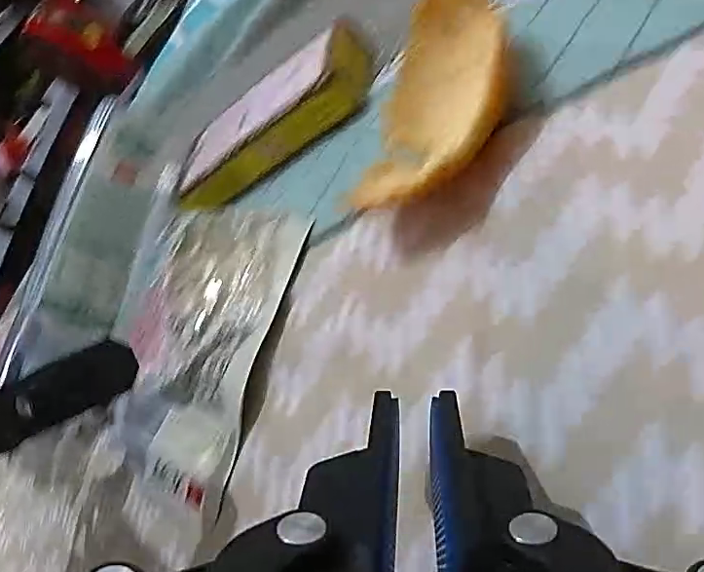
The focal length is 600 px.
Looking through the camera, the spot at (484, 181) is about 170 millimeters away.
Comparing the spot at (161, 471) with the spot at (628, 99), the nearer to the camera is the spot at (628, 99).
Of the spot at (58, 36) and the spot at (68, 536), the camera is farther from the spot at (58, 36).
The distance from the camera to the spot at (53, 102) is 1795 millimeters.
